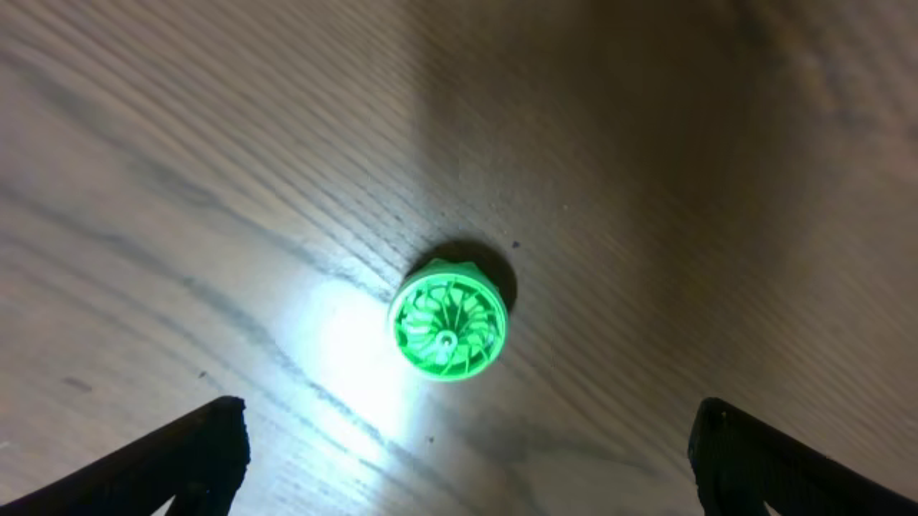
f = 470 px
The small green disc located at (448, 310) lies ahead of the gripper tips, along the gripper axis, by 9.8 cm.
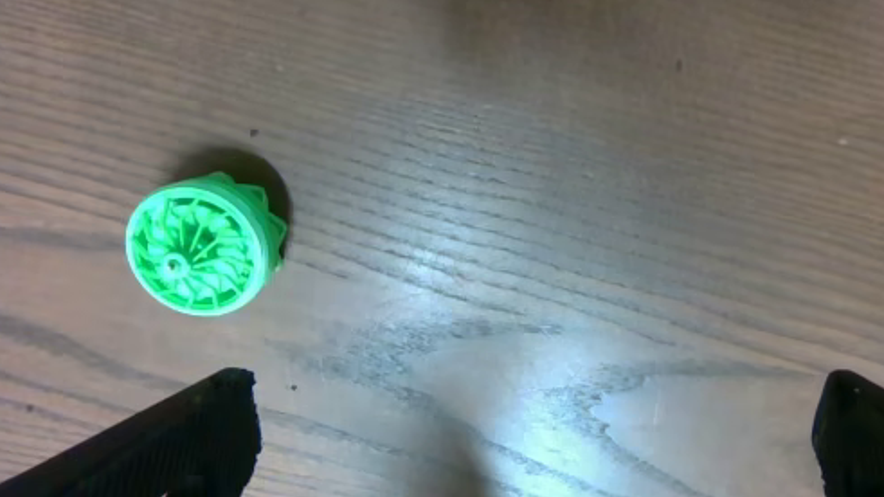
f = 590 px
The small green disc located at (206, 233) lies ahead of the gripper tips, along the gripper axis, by 11.3 cm.
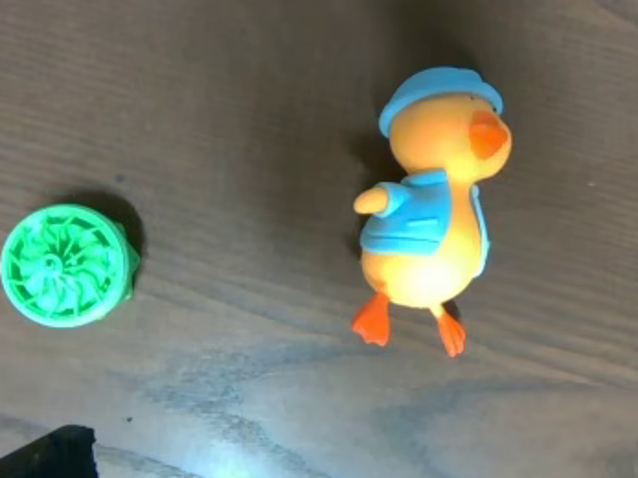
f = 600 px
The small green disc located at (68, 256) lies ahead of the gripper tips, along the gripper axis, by 15.2 cm.
